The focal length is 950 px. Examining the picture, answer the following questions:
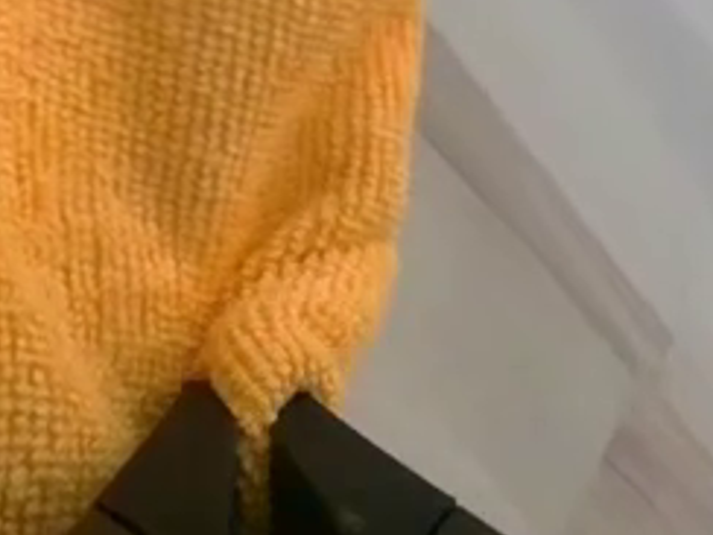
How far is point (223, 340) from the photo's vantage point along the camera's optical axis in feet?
0.33

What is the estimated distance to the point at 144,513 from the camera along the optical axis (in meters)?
0.07

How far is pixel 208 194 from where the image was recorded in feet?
0.37

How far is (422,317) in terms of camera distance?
0.16 metres

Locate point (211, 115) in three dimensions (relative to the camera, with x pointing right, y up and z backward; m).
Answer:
(-0.018, 0.018, -0.114)

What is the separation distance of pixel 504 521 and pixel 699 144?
10.8 cm

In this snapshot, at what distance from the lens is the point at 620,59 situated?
21.3 centimetres

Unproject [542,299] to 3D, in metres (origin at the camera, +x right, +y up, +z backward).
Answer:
(0.032, -0.006, -0.178)

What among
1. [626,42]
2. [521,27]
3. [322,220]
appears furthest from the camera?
[626,42]

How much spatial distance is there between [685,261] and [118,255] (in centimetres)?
14.1

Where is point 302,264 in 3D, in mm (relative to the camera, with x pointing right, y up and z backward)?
(-7, 0, -110)

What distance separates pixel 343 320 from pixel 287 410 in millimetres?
16

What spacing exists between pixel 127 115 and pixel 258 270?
24 mm

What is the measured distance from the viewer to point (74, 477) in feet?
0.30

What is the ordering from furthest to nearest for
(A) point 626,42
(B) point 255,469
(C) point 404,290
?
(A) point 626,42 > (C) point 404,290 > (B) point 255,469

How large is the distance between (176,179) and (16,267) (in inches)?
0.94

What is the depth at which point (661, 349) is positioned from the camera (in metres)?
0.20

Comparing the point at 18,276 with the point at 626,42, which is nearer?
the point at 18,276

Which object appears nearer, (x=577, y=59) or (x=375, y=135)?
(x=375, y=135)

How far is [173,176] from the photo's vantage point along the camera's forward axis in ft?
0.36

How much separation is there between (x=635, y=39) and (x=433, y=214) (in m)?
0.08

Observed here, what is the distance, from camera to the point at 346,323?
109 mm

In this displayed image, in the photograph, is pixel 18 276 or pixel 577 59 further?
pixel 577 59
